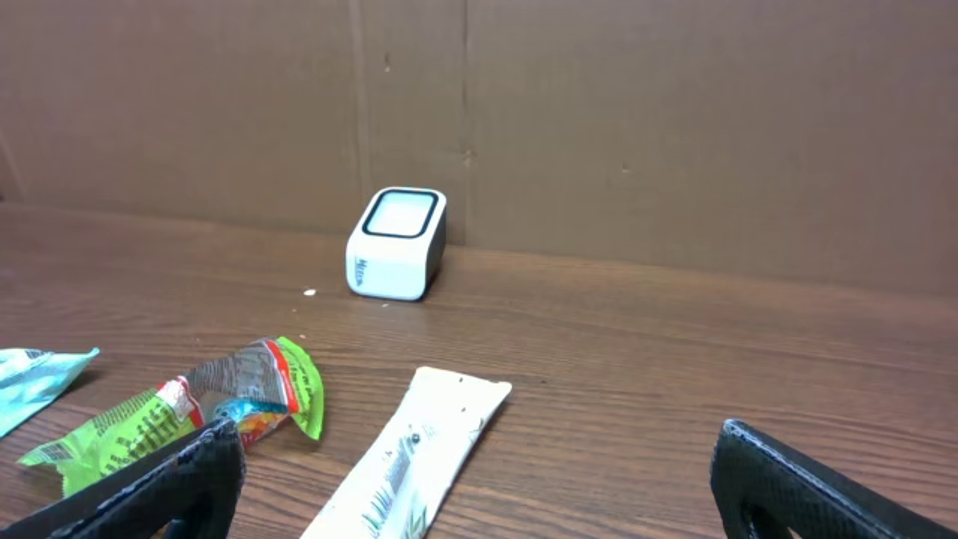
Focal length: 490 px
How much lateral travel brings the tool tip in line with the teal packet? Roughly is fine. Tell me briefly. Looks like 330 mm left.
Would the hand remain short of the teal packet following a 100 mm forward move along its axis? yes
